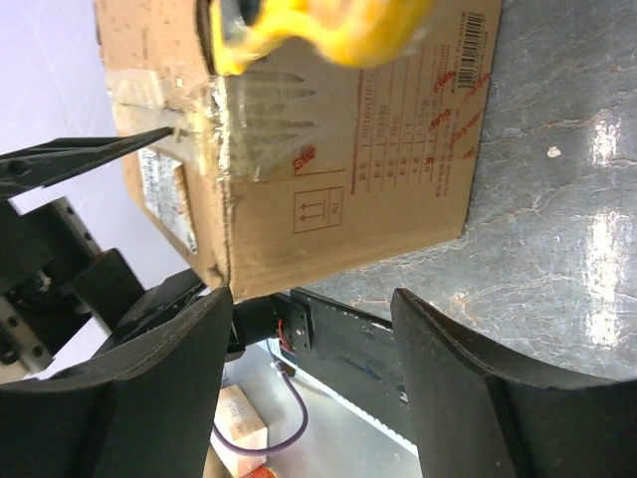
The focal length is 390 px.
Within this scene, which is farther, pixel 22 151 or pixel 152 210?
pixel 152 210

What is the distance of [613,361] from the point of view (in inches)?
8.81

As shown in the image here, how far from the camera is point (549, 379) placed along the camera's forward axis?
0.06m

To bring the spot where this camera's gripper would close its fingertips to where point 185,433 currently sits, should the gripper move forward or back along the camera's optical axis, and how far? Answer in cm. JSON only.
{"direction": "back", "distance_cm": 5.3}

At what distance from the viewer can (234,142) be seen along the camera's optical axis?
160 millimetres

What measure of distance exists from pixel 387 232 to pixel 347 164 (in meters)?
0.06

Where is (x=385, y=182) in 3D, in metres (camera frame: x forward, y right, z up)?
(0.220, 0.039, 0.032)

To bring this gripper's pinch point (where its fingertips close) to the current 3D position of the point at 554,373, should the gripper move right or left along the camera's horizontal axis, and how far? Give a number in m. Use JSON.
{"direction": "right", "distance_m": 0.044}

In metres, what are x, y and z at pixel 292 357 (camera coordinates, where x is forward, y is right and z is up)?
(0.583, -0.037, -0.176)

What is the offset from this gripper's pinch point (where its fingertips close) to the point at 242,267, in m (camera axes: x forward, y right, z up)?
(0.037, -0.034, 0.008)

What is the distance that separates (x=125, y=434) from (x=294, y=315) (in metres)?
0.47

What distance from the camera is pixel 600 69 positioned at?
0.20 meters

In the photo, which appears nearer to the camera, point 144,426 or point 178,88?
point 144,426

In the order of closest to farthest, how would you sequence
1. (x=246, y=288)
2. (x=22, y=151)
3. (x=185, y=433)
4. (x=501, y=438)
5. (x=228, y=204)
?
(x=501, y=438)
(x=185, y=433)
(x=228, y=204)
(x=246, y=288)
(x=22, y=151)

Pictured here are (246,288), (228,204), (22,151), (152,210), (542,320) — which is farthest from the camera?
(152,210)

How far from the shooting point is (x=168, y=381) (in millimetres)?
85

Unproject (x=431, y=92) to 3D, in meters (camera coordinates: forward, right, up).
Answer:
(0.219, 0.065, 0.084)

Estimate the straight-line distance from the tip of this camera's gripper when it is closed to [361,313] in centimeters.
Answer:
27.7

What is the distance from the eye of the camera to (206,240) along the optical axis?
204 mm

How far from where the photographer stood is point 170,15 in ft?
0.55

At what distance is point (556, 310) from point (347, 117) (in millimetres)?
181

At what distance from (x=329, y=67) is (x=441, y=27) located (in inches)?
3.11

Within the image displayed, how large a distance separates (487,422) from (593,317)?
209 mm

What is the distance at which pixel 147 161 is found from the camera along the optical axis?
287mm

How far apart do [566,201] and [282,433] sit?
0.61 metres

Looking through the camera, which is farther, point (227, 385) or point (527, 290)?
point (227, 385)

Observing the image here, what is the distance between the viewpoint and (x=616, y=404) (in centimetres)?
4.3
